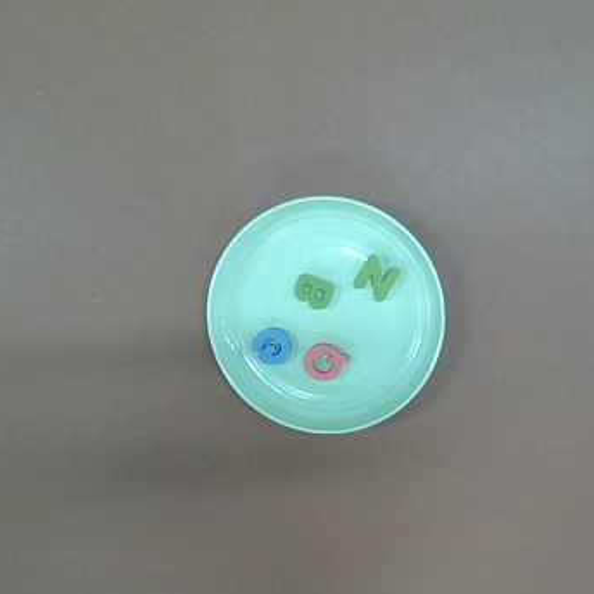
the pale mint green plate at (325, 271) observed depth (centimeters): 56.8
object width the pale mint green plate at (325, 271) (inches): 7.8
